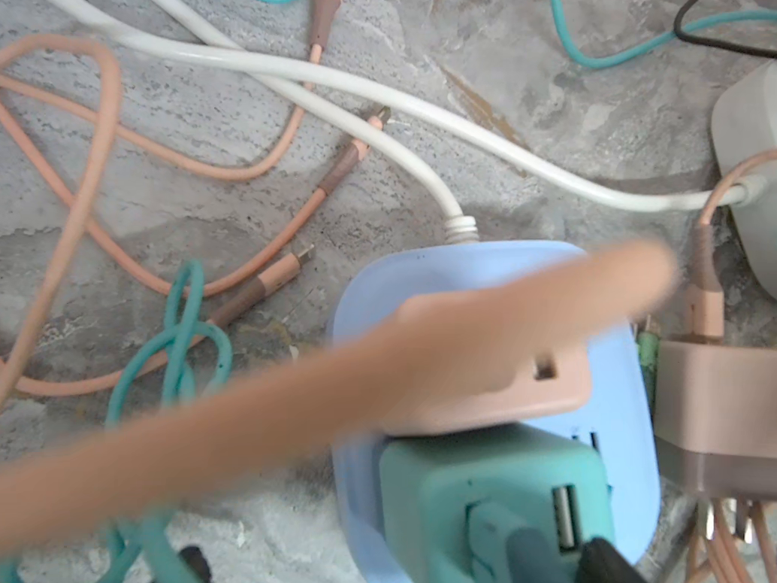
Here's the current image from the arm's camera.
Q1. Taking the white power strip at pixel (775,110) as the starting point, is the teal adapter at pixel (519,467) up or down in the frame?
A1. down

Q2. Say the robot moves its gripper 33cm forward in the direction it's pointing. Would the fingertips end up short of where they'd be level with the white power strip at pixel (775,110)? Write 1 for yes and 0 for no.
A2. 0

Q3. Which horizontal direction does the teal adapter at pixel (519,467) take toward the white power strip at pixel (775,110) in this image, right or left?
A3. right

